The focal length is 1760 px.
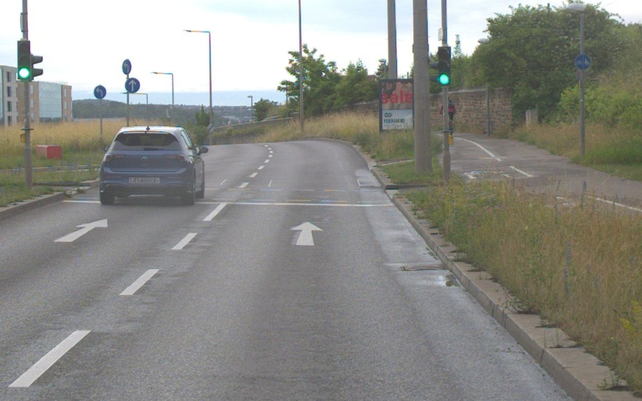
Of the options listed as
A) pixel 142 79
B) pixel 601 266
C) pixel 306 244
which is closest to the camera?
pixel 601 266

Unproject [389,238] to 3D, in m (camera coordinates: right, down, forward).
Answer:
(0.93, 0.52, 24.06)

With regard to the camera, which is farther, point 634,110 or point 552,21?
point 552,21

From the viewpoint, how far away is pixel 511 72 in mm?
70634

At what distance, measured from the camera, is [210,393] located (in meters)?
10.3

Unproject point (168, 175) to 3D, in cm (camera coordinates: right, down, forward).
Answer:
(-270, -43, 3110)

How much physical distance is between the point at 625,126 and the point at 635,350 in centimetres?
4129

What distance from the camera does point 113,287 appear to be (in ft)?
54.6

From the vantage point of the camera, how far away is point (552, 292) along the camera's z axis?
14023 mm

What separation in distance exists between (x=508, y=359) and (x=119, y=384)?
9.79 ft

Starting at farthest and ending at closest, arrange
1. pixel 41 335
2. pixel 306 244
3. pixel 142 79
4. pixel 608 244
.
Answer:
pixel 142 79 → pixel 306 244 → pixel 608 244 → pixel 41 335

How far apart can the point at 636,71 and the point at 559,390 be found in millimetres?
56440

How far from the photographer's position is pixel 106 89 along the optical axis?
7678cm

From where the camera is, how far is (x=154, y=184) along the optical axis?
31.3 m

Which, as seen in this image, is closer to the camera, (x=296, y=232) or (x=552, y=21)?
(x=296, y=232)

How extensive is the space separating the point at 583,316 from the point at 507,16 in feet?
192

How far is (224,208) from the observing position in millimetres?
30152

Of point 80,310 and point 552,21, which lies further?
point 552,21

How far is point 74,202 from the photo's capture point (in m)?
31.1

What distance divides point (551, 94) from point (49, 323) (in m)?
55.9

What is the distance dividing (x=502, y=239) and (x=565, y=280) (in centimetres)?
486

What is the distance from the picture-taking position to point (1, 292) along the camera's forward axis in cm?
1583

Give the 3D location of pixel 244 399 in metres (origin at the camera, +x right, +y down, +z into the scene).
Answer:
(-0.44, 1.13, 10.07)
